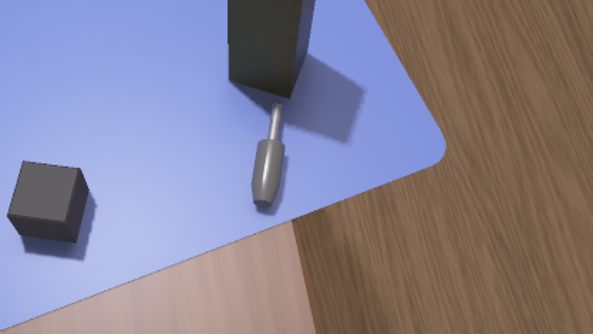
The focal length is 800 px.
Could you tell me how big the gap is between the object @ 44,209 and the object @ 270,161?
About 6.1cm
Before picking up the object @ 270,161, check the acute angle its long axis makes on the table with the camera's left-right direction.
About 83 deg
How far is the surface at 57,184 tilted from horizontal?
About 0 deg
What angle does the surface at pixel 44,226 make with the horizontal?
About 88 deg
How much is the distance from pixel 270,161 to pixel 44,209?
About 8.3cm
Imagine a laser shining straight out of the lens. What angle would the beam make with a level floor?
About 66 deg
